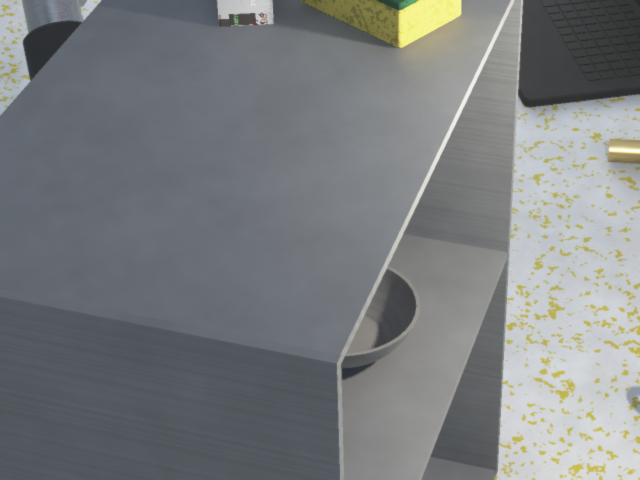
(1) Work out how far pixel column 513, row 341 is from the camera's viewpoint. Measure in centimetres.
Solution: 165 centimeters
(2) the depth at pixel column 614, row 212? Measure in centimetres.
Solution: 182 centimeters
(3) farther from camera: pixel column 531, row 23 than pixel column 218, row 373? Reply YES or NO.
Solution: YES
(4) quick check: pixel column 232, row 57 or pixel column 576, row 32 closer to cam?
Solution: pixel column 232, row 57
